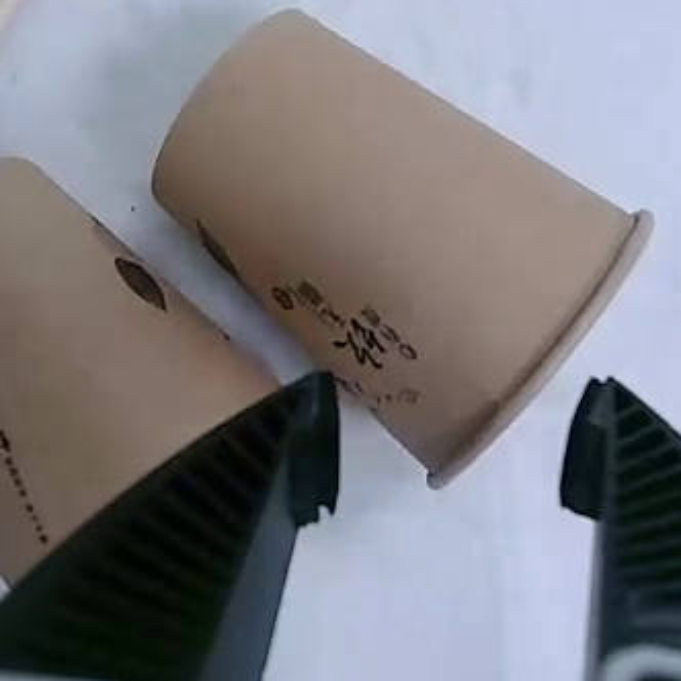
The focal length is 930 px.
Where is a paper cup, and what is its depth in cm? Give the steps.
Pixel: (433, 261)
Edge pixels: (207, 75), (559, 364)
Apparent size = √((559 - 207)² + (364 - 75)²) = 455 px
Real size ≈ 8.6 cm
Depth = focal length · real size / apparent size = 930 · 8.6 / 455 = 17.6 cm
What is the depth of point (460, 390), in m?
0.17
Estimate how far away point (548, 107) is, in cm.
23.3
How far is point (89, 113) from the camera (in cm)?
22.8
